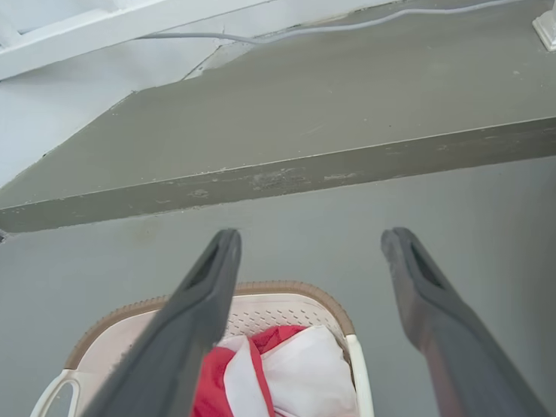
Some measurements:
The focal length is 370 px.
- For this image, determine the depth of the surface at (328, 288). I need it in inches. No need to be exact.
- About 19 inches.
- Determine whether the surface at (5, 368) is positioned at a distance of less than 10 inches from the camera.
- No.
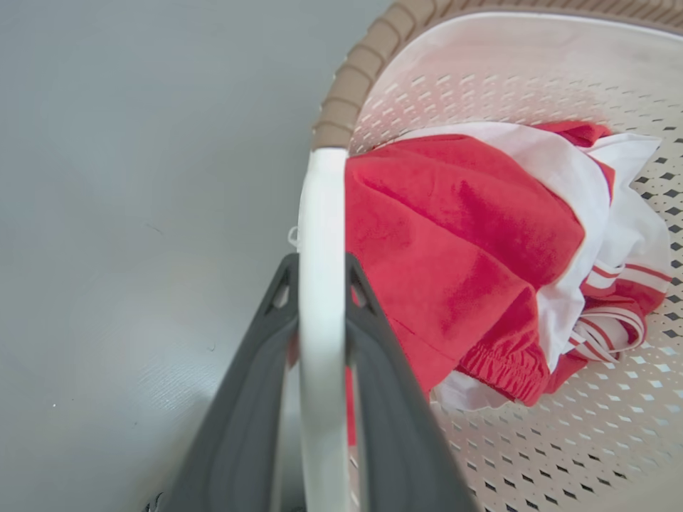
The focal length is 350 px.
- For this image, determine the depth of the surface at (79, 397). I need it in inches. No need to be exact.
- About 8 inches.
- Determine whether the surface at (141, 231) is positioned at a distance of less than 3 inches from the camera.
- No.
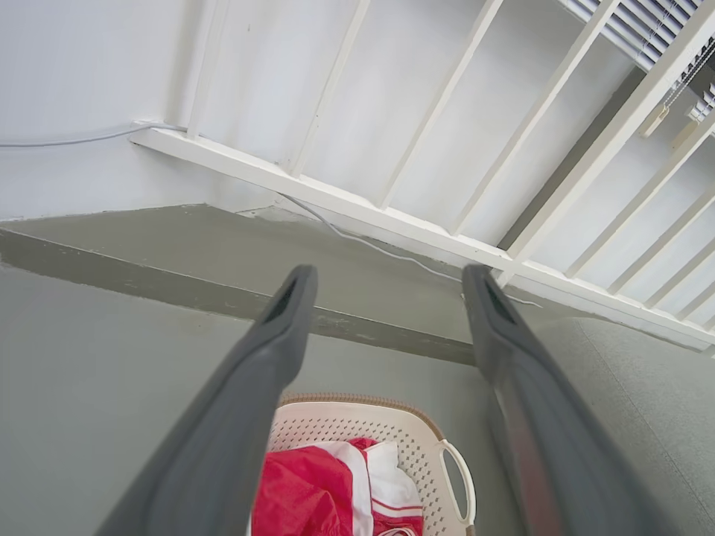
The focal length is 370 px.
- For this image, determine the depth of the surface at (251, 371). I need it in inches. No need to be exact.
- About 3 inches.
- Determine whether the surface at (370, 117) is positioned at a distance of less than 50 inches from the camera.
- Yes.
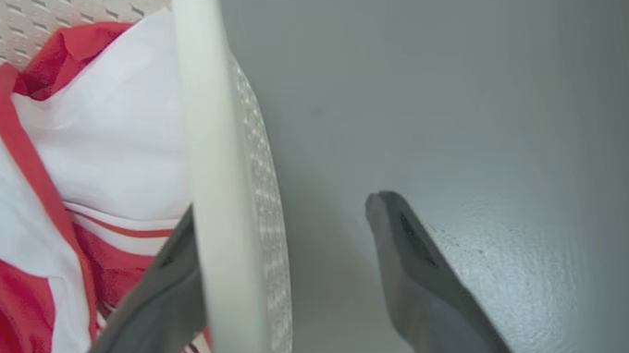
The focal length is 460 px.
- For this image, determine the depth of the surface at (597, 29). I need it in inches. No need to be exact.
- About 9 inches.
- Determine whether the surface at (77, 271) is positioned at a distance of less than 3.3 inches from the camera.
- No.
